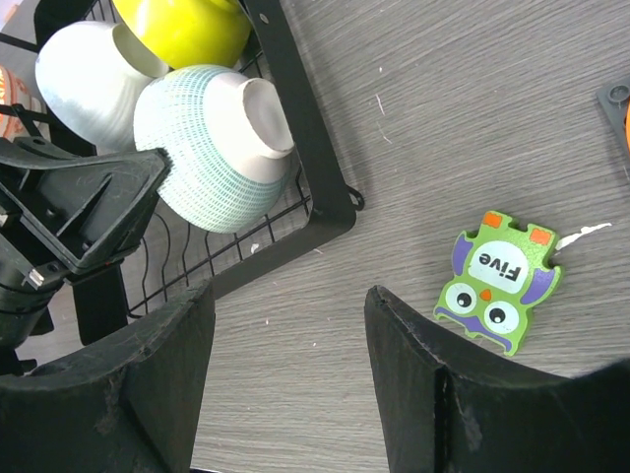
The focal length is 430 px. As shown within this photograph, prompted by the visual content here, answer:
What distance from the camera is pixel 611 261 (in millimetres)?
219

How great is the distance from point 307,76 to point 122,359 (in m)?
0.296

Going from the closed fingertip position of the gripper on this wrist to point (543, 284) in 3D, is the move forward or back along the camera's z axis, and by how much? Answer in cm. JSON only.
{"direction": "forward", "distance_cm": 7.1}

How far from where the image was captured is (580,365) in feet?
0.739

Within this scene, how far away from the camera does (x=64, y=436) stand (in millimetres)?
53

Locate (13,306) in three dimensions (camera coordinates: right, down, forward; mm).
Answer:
(-197, 46, 267)

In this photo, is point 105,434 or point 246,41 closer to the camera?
point 105,434

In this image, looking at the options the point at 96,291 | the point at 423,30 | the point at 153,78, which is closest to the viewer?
the point at 423,30

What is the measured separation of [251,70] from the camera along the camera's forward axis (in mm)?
360

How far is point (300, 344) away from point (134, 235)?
14.9 cm

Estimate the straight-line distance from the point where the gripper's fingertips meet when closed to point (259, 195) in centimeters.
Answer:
11.6

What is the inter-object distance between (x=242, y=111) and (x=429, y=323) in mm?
171

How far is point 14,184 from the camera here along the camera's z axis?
24.0 centimetres

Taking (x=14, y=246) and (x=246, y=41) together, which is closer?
(x=14, y=246)

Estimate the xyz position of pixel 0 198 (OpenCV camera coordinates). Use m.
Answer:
(-0.179, -0.022, 0.233)

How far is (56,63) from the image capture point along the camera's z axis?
1.053ft

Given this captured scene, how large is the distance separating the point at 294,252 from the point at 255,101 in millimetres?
112

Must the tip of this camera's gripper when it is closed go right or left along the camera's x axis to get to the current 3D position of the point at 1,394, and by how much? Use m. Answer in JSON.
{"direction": "left", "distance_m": 0.023}

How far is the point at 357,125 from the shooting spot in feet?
1.008

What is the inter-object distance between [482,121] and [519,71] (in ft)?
0.106

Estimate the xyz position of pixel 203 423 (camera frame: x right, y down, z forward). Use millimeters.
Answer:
(-105, 175, 392)

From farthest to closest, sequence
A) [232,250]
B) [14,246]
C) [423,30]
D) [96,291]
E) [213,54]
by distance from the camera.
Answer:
1. [96,291]
2. [232,250]
3. [213,54]
4. [423,30]
5. [14,246]

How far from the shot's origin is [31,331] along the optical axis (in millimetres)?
303

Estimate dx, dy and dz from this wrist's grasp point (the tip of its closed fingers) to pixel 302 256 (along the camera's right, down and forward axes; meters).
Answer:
(0.000, -0.004, 0.183)

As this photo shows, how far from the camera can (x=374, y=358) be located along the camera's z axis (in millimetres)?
132

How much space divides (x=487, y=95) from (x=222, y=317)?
0.894 feet

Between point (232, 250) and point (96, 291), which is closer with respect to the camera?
point (232, 250)
